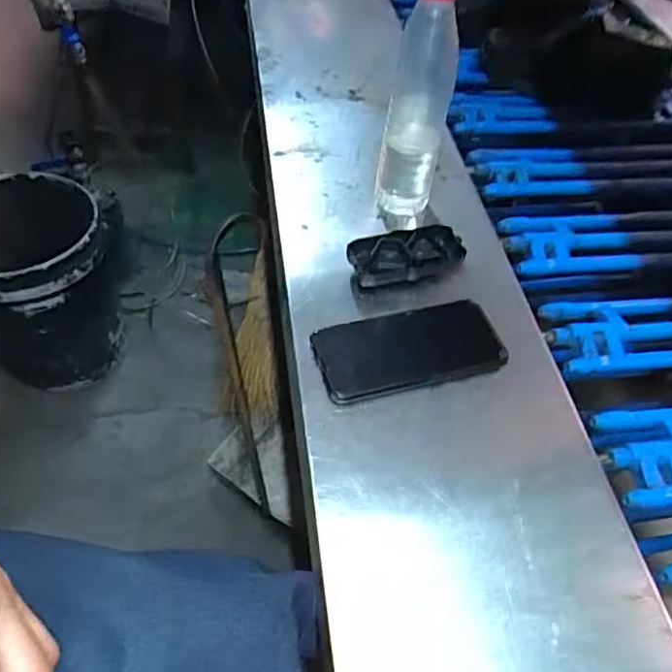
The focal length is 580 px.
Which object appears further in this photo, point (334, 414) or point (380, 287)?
point (380, 287)

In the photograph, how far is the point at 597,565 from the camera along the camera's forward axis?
1.320 ft

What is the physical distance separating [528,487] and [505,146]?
1.859 ft

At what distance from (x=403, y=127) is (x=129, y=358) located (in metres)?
0.994

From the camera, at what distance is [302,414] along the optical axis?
1.551 feet

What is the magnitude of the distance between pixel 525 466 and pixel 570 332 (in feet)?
0.686

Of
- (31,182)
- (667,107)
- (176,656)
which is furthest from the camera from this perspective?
(31,182)

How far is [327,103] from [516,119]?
0.299 metres

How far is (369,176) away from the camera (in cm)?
69.5

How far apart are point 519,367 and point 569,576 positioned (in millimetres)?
184

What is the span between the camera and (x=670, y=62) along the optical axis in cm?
92.9

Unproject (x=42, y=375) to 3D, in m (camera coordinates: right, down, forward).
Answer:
(-0.671, 0.093, 1.340)

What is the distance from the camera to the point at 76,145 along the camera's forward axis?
1350mm

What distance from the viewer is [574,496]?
0.433 metres

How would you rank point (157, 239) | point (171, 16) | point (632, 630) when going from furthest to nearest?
point (157, 239) > point (171, 16) > point (632, 630)

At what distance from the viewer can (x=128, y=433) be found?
4.261 ft

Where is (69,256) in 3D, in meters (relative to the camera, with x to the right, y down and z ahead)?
(-0.490, -0.144, 1.096)

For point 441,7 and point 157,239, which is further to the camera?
point 157,239

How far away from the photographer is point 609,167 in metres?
0.831

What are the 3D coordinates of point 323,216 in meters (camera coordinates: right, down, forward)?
(-0.013, -0.127, 0.640)

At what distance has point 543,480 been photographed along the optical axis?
1.454 feet

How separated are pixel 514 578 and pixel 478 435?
0.383ft

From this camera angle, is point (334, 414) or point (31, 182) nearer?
point (334, 414)
